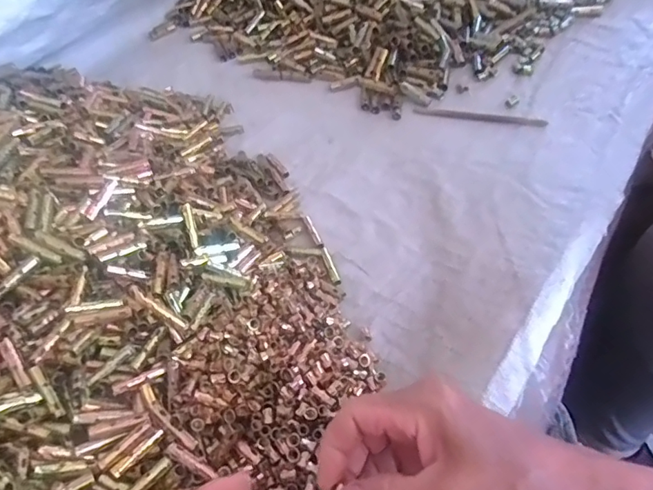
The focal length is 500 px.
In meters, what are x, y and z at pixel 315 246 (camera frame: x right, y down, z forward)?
(-0.011, 0.001, 0.468)

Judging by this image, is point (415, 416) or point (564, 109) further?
point (564, 109)

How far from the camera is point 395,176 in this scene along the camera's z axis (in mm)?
518

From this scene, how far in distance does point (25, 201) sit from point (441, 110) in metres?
0.427

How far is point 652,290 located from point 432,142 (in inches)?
10.13

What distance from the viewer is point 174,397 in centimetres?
36.5

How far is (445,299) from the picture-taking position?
419mm

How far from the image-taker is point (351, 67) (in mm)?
635

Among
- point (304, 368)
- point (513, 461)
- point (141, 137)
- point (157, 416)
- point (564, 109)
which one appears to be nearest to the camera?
point (513, 461)

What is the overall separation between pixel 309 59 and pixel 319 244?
0.301 meters

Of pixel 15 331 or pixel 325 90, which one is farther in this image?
pixel 325 90

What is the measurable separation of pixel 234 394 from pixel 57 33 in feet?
1.780

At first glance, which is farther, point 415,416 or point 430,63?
point 430,63

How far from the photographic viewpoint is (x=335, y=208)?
506 millimetres

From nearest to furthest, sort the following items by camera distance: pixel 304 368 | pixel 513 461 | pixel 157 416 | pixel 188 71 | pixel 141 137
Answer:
1. pixel 513 461
2. pixel 157 416
3. pixel 304 368
4. pixel 141 137
5. pixel 188 71

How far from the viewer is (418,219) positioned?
477 mm

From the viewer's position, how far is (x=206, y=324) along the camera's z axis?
395 mm

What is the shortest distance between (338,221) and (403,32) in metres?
0.289

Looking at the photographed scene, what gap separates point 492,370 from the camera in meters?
0.360

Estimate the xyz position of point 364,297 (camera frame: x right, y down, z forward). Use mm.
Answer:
(33, 45, 434)

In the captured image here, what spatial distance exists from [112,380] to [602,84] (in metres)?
0.585

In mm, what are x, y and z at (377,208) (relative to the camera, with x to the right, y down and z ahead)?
(51, -36, 494)

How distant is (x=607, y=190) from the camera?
45.5 centimetres
